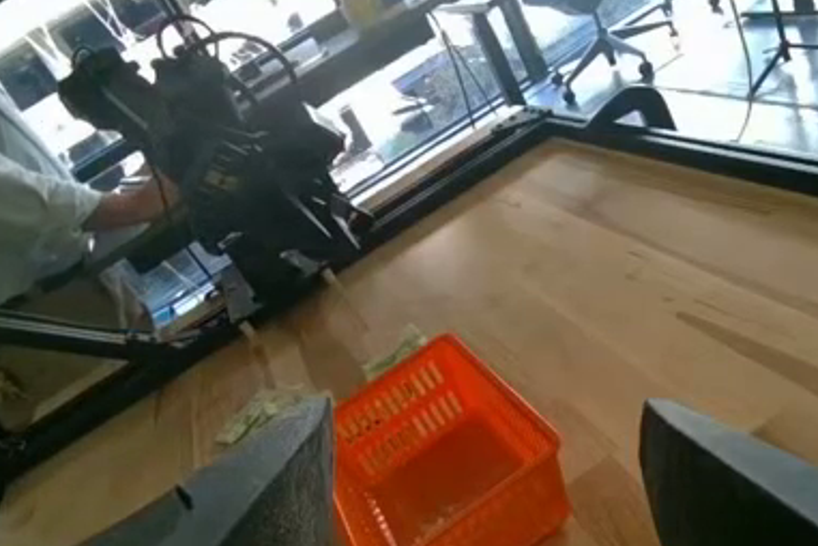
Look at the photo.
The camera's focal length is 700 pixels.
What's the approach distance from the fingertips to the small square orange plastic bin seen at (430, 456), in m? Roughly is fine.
approx. 0.29 m
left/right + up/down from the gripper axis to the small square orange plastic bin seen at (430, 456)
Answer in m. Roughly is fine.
0.01 m left, then 0.19 m down
